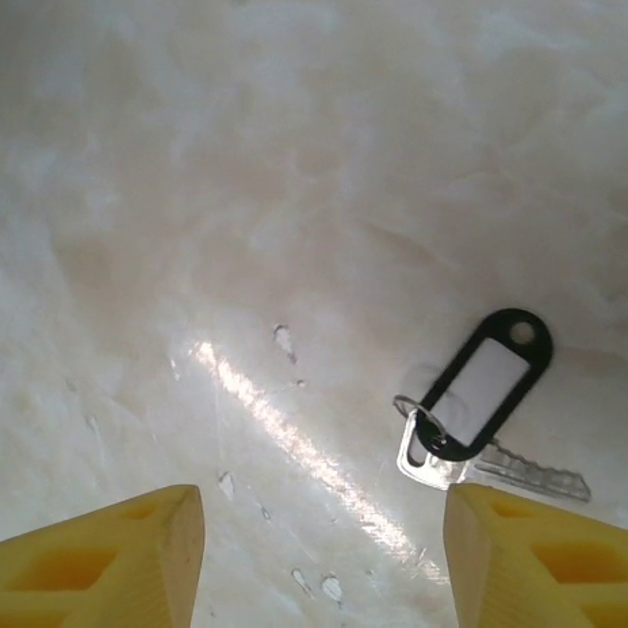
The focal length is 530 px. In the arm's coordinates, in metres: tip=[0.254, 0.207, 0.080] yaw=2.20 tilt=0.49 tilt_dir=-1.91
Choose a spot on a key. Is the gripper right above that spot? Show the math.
Key: pixel (500, 470)
Where the gripper would land: (390, 413)
Offset right in the image ≈ 0.032 m
Offset up in the image ≈ -0.014 m
Image right, in the arm's axes = (cos(yaw), sin(yaw)) = (cos(2.20), sin(2.20)) = (-0.589, 0.808)
Image up, in the arm's axes = (-sin(yaw), cos(yaw)) = (-0.808, -0.589)
Move = offset right × image right + offset up × image up = 0.032 × (-0.589, 0.808) + (-0.014) × (-0.808, -0.589) = (-0.008, 0.034) m
New position = tip + move = (0.254, 0.207) + (-0.008, 0.034) = (0.246, 0.241) m
Length of the move = √((-0.008)² + 0.034²) = 0.035 m
Lined up (within 0.02 m)? 0.035 ≥ 0.02, so no
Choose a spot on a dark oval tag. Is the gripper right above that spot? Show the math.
Dark oval tag: pixel (486, 382)
Where the gripper would land: (390, 413)
Offset right in the image ≈ 0.028 m
Offset up in the image ≈ 0.011 m
Image right, in the arm's axes = (cos(yaw), sin(yaw)) = (cos(2.20), sin(2.20)) = (-0.589, 0.808)
Image up, in the arm's axes = (-sin(yaw), cos(yaw)) = (-0.808, -0.589)
Move = offset right × image right + offset up × image up = 0.028 × (-0.589, 0.808) + 0.011 × (-0.808, -0.589) = (-0.025, 0.016) m
New position = tip + move = (0.254, 0.207) + (-0.025, 0.016) = (0.229, 0.223) m
Length of the move = √((-0.025)² + 0.016²) = 0.030 m
Lined up (within 0.02 m)? 0.030 ≥ 0.02, so no
